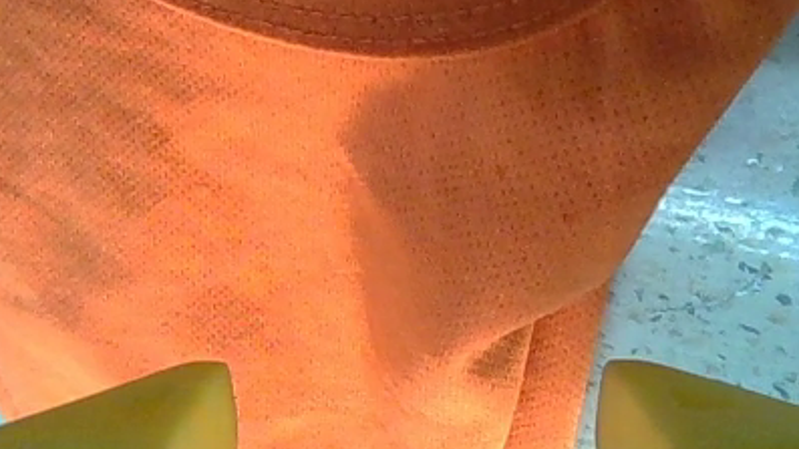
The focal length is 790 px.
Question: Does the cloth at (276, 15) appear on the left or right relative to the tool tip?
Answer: My answer: left.

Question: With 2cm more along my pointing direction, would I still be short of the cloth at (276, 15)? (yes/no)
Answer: yes

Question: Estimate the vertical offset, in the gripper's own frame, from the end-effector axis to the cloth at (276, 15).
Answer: The gripper should go 2.9cm up.

